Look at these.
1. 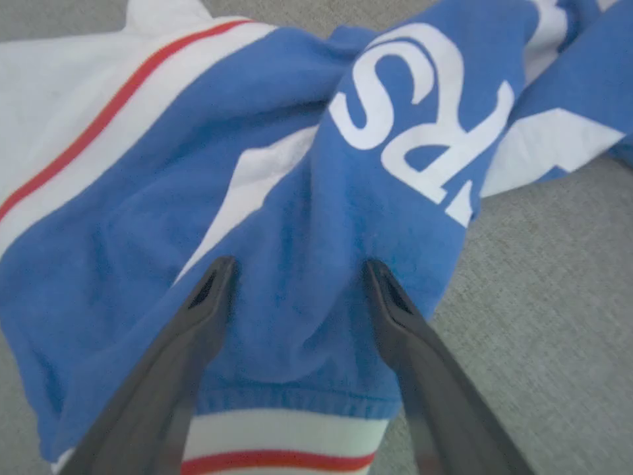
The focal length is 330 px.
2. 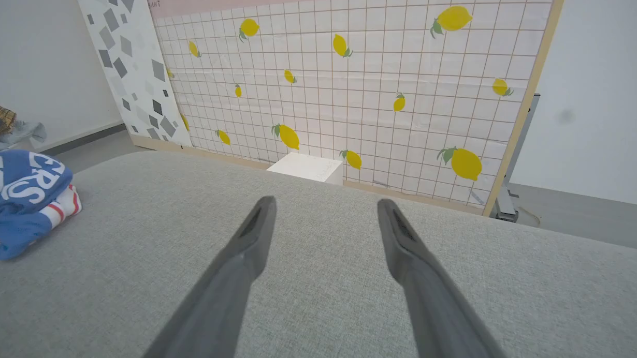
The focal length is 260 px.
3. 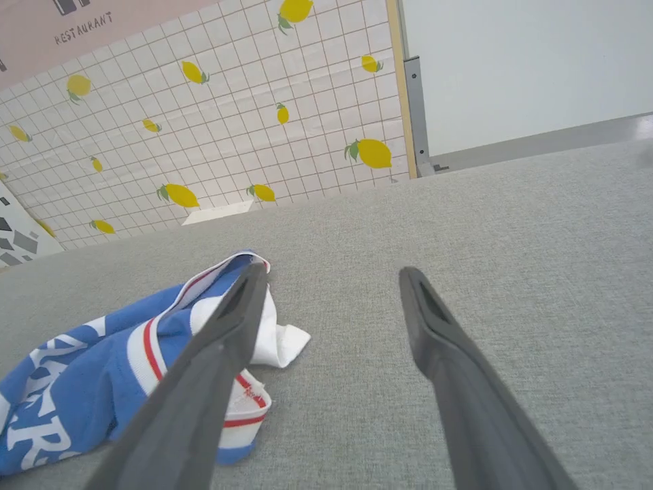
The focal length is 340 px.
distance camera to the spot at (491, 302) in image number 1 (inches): 5
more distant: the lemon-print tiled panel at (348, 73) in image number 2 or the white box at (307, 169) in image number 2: white box
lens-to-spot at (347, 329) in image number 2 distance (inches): 7
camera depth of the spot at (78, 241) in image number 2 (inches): 10
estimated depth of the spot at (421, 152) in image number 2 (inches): 30
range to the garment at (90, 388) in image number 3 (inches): 8
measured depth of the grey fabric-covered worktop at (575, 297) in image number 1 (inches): 5
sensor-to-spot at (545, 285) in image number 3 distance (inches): 9
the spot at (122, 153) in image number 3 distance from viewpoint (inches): 37
